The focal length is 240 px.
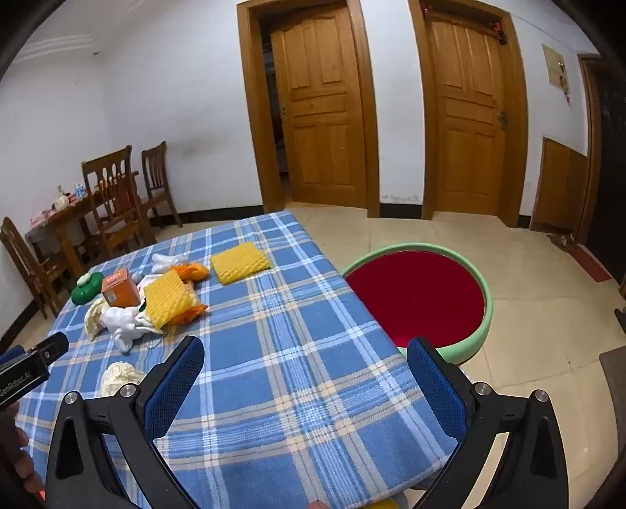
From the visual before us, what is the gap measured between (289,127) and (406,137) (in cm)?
108.0

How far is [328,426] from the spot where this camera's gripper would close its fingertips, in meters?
0.085

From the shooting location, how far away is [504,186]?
157.2cm

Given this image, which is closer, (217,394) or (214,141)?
(217,394)

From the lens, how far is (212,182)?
2.020 m

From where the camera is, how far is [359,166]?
1.882m

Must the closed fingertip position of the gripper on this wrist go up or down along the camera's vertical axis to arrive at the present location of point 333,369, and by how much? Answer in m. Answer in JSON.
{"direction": "down", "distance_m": 0.051}

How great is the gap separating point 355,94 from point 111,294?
2.012 meters

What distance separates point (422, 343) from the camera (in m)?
0.095

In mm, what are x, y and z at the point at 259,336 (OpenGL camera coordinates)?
(-50, -70, -239)

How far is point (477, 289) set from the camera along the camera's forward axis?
294mm

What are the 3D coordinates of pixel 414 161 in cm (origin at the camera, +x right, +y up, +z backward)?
(79.6, 79.3, -155.6)

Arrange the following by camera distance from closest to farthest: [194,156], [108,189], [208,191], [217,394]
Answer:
[217,394] → [108,189] → [194,156] → [208,191]

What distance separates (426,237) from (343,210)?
0.802 meters

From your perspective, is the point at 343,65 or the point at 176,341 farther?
the point at 343,65

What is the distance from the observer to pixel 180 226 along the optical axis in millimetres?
2254

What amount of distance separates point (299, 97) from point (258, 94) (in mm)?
420

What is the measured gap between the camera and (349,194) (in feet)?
6.781

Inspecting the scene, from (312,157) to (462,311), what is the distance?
2.024 m

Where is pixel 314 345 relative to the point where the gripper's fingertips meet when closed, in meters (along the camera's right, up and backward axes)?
(0.005, -0.037, -0.093)

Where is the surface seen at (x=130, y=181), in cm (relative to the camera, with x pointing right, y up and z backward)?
(-117.6, 57.2, -121.6)

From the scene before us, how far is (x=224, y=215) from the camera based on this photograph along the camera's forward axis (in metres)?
2.185

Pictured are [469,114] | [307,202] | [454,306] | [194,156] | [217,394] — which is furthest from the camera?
[307,202]

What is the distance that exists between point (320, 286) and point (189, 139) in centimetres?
221.1

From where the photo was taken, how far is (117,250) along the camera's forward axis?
1.805 meters

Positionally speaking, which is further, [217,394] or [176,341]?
[176,341]

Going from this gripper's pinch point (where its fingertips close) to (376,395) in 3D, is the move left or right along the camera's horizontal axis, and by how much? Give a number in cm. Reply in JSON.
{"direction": "right", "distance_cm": 5.3}
